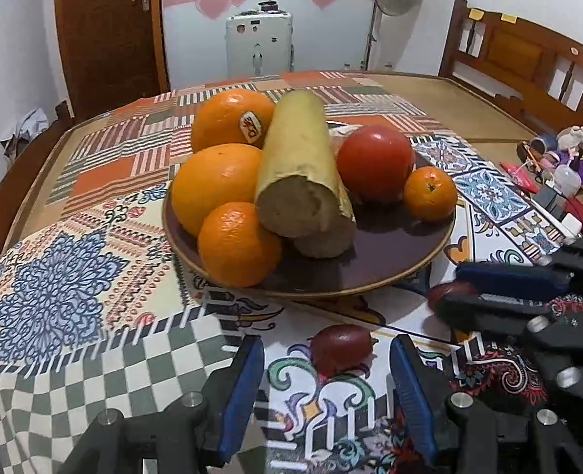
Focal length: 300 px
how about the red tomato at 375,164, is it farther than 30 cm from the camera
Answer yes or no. No.
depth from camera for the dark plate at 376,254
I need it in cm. Its depth is about 16.4 cm.
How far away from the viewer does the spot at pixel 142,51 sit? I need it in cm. The camera is 189.4 cm from the spot at pixel 142,51.
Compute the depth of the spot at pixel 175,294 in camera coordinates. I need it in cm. Roughly 16.6 cm.
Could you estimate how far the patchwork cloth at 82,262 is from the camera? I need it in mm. Looks like 189 mm.
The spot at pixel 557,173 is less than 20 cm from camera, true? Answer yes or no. No.
